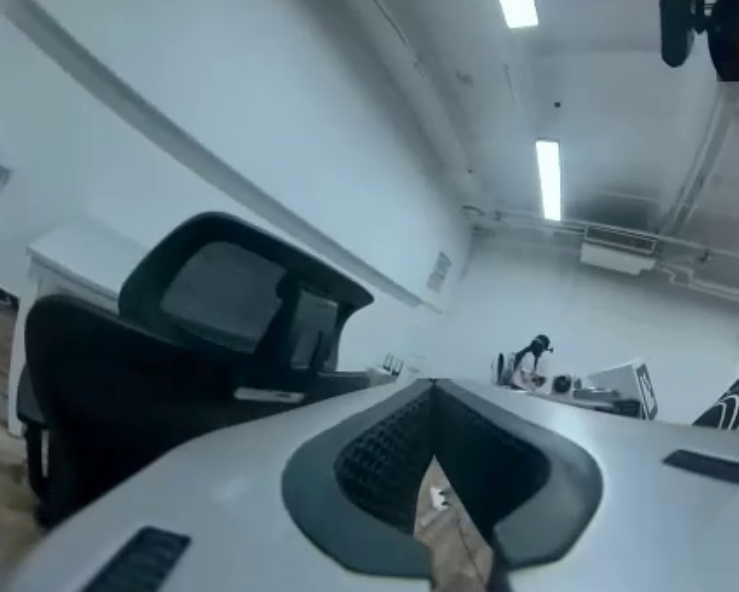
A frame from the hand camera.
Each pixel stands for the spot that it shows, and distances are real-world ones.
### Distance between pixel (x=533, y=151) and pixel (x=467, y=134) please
About 0.76 m

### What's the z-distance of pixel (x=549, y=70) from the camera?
About 1.32 m

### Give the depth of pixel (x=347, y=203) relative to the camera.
About 2.22 m

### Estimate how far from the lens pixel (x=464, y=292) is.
About 4.04 m

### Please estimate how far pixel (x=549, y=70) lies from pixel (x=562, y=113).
About 0.47 m

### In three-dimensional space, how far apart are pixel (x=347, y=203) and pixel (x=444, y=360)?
About 2.83 m

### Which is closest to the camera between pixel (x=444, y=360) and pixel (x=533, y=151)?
Pixel (x=533, y=151)

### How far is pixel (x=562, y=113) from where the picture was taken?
About 1.60 m

